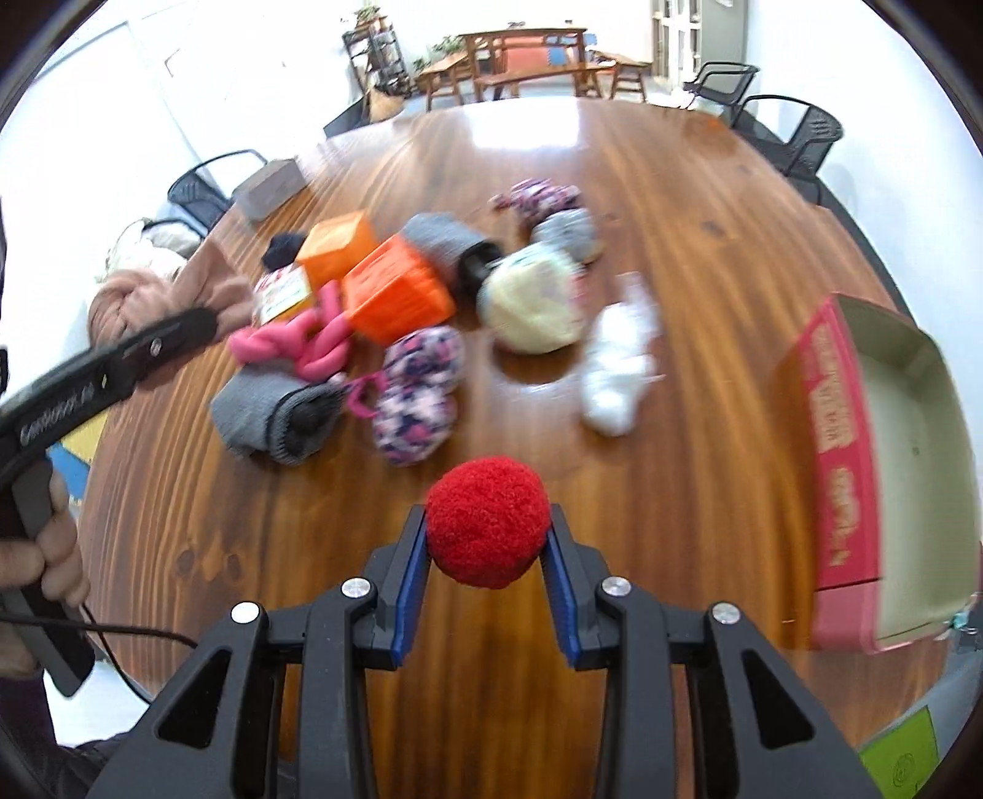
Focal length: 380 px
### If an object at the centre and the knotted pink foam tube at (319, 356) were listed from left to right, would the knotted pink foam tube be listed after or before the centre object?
Before.

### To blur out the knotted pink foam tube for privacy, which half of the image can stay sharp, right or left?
Right.

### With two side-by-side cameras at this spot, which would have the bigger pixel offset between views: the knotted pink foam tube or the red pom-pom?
The red pom-pom.

